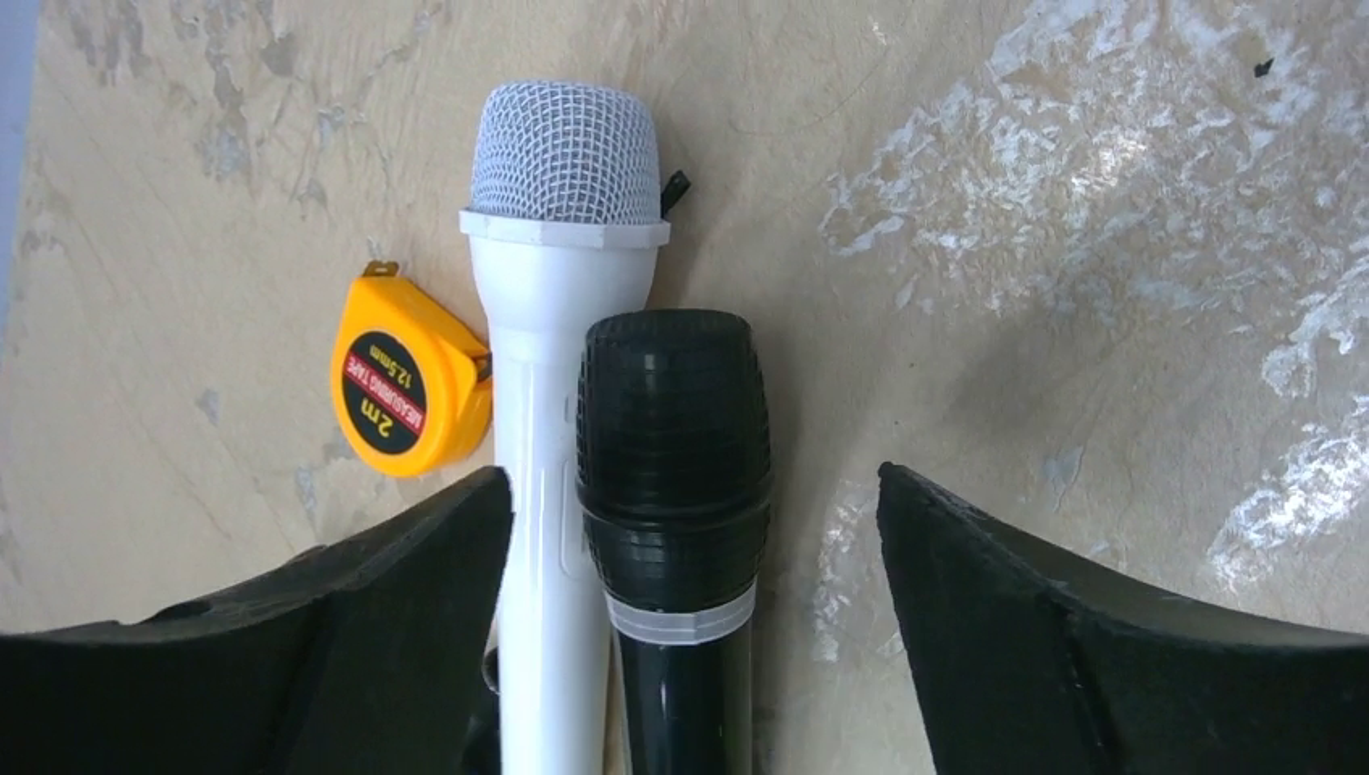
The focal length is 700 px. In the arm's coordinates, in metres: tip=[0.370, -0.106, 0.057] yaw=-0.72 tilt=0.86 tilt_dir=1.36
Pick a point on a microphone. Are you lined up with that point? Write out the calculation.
Microphone: pixel (672, 391)
Spot straight below the gripper: (688, 521)
Error right in the picture ≈ -0.002 m
Error up in the picture ≈ 0.027 m
Picture right, in the arm's axes = (cos(yaw), sin(yaw)) = (cos(-0.72), sin(-0.72)) = (0.752, -0.659)
Picture up, in the arm's axes = (-sin(yaw), cos(yaw)) = (0.659, 0.752)
Move = error right × picture right + error up × picture up = -0.002 × (0.752, -0.659) + 0.027 × (0.659, 0.752) = (0.016, 0.022) m
New position = tip + move = (0.370, -0.106) + (0.016, 0.022) = (0.386, -0.084) m
Distance to move = √(0.016² + 0.022²) = 0.027 m
Lined up (within 0.02 m)? 0.027 ≥ 0.02, so no
